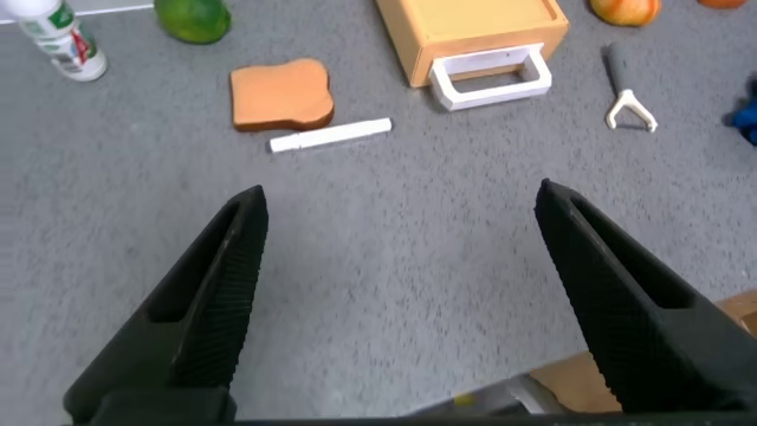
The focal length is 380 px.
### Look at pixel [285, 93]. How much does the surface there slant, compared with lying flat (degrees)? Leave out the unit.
1

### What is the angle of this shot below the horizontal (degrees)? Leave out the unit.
67

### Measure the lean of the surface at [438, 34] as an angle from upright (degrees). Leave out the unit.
78

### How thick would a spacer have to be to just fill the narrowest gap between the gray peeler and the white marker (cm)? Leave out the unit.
29.1

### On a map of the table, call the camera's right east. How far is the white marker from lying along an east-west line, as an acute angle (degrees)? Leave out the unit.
17

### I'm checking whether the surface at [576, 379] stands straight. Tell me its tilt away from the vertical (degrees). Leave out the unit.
80

